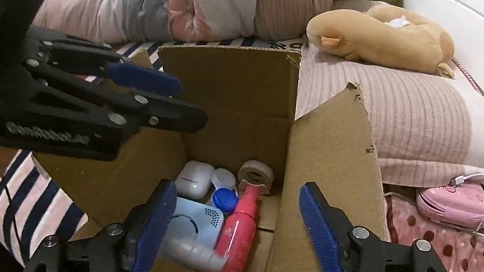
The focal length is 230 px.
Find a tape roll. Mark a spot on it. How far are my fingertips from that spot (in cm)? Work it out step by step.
Where the fingertips would meet: pixel (237, 189), depth ≈ 12.9 cm
Tape roll: pixel (256, 174), depth ≈ 26.3 cm
Forward = object depth − fingertip depth = 26.3 − 12.9 = 13.4 cm
Right of the fingertips ≈ 2.3 cm
Down from the fingertips ≈ 1.9 cm
Total distance = √(forward² + right² + down²) = √(13.4² + 2.3² + 1.9²) = 13.7 cm
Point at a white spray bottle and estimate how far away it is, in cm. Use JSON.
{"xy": [194, 253], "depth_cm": 18.4}
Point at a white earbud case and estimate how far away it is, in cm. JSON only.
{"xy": [194, 176], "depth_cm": 27.6}
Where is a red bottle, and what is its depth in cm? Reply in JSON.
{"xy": [239, 231], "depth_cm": 21.1}
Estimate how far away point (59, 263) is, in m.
0.052
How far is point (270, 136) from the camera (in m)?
0.234
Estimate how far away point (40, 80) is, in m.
0.078
